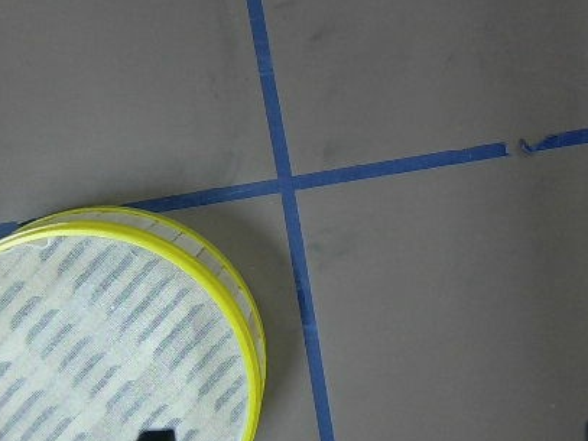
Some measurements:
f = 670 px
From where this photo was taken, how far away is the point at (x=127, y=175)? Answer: around 18.5 inches
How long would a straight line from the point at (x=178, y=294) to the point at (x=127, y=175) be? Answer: around 3.9 inches
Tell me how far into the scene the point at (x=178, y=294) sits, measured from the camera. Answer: around 16.7 inches
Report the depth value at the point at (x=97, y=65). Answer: around 18.1 inches
